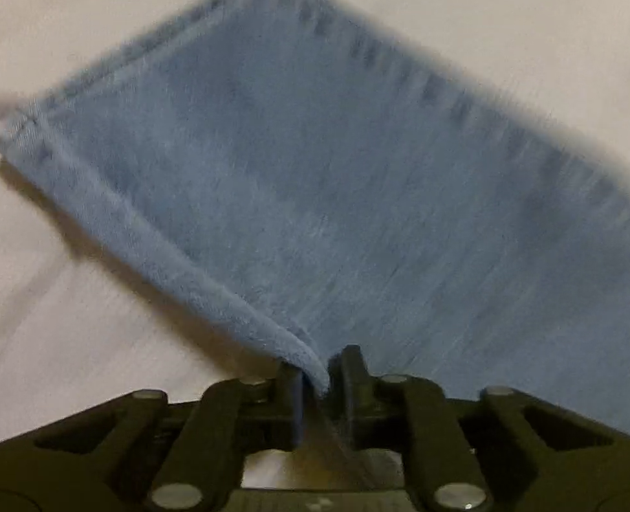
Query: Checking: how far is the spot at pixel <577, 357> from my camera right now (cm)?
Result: 16.0 cm.
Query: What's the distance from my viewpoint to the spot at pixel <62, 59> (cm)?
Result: 16.6 cm.
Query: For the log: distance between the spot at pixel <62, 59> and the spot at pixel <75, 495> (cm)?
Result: 17.1 cm.
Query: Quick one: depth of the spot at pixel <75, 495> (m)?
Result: 0.058 m.
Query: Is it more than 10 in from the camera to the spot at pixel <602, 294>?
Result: No.
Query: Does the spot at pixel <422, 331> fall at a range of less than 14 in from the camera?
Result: Yes.
